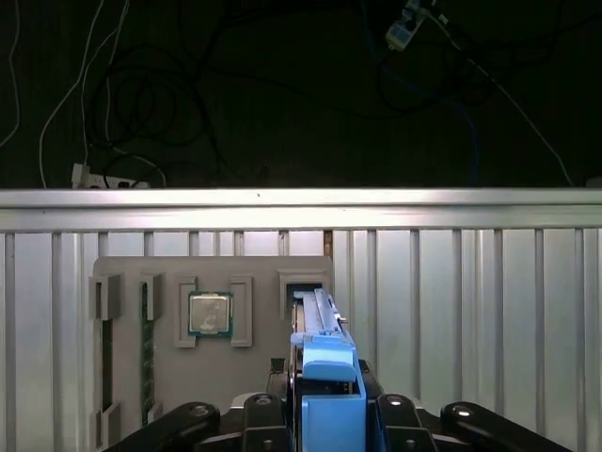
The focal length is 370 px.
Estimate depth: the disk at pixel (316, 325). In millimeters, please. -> Approximately 179 mm
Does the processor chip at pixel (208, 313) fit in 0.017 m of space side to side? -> No
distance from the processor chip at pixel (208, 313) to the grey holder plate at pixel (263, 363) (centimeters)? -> Approximately 6.7 cm
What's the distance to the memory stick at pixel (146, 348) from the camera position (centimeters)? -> Approximately 30.4 cm
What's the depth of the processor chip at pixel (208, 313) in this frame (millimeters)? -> Approximately 311 mm
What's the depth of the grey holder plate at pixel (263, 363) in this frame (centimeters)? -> Approximately 32.5 cm
